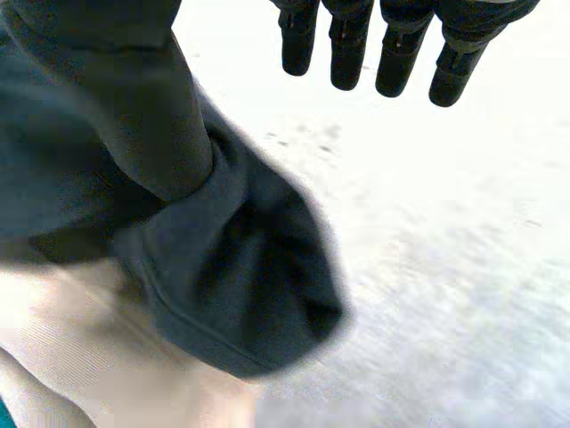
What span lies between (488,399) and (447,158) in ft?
1.818

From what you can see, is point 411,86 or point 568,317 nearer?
point 411,86

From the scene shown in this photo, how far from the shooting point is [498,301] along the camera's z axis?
69.6 centimetres

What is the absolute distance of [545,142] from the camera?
611 mm

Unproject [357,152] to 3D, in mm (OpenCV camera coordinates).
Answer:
(130, -101, 603)

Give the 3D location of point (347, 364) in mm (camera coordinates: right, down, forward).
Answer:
(136, 317, 724)

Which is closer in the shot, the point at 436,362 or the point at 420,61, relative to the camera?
the point at 420,61

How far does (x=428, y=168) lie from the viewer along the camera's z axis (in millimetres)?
616

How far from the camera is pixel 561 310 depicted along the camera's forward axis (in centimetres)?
70.7

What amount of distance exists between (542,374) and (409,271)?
406 mm

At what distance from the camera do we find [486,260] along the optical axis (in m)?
0.670

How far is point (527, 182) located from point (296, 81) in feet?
1.493

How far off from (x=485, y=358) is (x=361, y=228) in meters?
0.408

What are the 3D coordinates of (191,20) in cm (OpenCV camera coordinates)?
(-13.9, -29.3, 53.4)

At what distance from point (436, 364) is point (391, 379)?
0.328 feet

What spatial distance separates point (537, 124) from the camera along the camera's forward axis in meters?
0.602

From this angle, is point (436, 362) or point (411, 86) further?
point (436, 362)

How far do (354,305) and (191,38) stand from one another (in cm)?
55.0

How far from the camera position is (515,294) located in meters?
0.693

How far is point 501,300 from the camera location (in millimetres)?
695

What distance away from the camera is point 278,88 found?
56.8 centimetres
